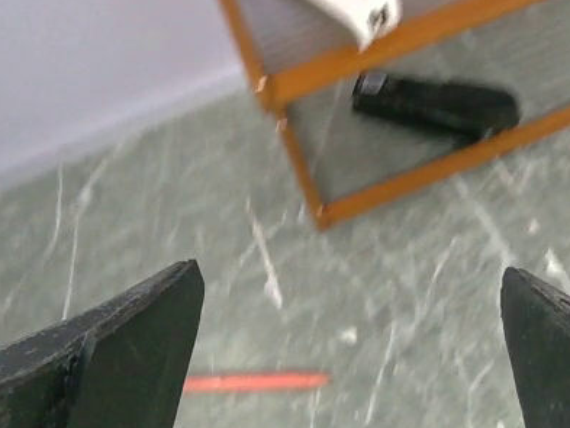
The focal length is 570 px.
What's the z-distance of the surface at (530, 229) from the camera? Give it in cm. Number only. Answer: 46
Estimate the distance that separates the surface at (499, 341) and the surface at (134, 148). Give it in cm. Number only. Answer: 39
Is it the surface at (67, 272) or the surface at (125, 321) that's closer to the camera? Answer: surface at (125, 321)
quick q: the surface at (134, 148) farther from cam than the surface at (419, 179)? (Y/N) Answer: Y
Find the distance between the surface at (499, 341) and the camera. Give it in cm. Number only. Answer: 44
